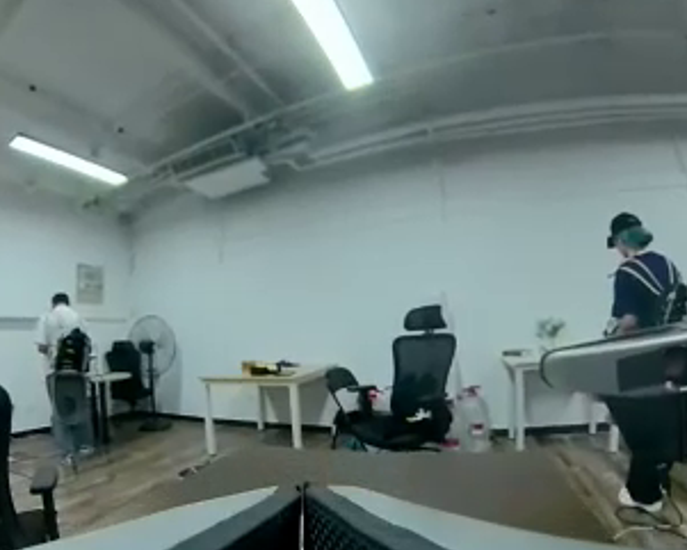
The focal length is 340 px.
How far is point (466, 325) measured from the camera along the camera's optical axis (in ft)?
10.182

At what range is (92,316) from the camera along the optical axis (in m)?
3.820

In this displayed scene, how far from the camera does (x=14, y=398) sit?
2.674 meters

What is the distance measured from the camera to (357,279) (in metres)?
3.476

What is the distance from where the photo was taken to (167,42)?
2154 mm

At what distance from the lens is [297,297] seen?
143.24 inches

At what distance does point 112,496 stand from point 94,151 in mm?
3345

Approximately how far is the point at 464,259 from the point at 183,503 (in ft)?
10.084

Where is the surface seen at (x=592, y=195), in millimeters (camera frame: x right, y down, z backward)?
(2282, -765, -2885)

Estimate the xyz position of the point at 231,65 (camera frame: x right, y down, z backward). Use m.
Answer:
(-0.950, -1.932, -2.808)

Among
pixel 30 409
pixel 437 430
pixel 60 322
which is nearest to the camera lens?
pixel 437 430

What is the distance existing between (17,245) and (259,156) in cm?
300.7

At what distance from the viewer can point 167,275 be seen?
4228 millimetres

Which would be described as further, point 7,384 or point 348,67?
point 7,384

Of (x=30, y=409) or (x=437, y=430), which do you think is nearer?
(x=437, y=430)

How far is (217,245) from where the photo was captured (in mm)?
4040

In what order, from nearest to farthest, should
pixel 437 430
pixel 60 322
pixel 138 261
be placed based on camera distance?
pixel 437 430
pixel 60 322
pixel 138 261

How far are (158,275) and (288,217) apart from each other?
205.4cm

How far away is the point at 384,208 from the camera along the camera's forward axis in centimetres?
348.2

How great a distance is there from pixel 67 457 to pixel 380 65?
4.687 meters

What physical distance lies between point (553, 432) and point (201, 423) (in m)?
3.824

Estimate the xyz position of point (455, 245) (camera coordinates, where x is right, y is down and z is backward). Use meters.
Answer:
(1.047, -0.285, -3.231)

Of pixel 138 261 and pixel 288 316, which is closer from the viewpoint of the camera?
pixel 288 316
